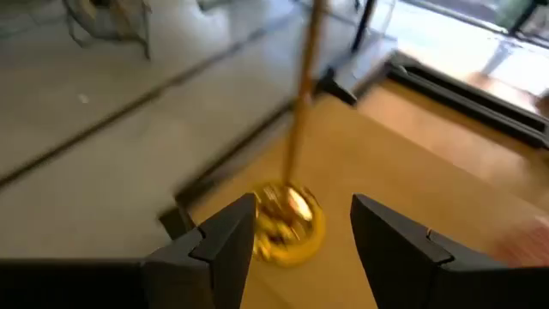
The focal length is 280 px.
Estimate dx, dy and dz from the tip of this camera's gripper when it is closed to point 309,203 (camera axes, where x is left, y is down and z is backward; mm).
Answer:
(-14, 16, -102)

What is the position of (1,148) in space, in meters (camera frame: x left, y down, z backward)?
(1.405, -0.043, -1.401)

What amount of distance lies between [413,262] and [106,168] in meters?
1.58

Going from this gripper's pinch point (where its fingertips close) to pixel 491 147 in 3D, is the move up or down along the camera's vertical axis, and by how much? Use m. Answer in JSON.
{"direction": "up", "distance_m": 0.037}

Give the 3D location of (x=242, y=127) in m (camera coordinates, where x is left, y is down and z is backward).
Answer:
(0.202, -0.174, -1.618)

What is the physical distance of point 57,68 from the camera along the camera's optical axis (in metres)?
1.82

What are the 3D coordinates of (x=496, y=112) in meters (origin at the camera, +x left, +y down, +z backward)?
(-0.422, -0.086, -0.529)

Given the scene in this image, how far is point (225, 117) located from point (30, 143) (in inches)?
40.10

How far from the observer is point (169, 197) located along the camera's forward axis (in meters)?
1.30

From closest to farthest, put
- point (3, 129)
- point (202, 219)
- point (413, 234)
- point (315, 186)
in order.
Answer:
point (413, 234)
point (202, 219)
point (315, 186)
point (3, 129)

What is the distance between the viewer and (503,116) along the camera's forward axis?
1.711 ft

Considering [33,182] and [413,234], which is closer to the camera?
[413,234]

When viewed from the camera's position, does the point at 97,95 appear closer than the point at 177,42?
Yes

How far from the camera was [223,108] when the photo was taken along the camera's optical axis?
170.6 cm

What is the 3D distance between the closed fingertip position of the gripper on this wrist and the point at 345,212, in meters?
0.12

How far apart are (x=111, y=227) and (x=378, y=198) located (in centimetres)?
128.1

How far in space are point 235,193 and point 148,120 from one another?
1567mm

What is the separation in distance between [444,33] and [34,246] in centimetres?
322.7

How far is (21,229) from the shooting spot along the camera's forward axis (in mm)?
1160

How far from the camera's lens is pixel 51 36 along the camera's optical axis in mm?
2028

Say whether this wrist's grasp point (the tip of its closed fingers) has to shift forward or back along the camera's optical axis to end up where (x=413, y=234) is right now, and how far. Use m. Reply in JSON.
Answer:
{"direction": "back", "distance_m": 0.039}

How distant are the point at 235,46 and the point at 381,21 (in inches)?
52.38

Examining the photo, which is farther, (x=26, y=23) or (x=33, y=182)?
(x=26, y=23)

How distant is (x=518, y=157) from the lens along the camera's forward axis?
47.4 centimetres

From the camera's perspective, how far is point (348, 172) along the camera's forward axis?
24.7 centimetres

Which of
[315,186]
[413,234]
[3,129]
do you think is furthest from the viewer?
[3,129]

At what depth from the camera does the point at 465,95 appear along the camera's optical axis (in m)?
0.56
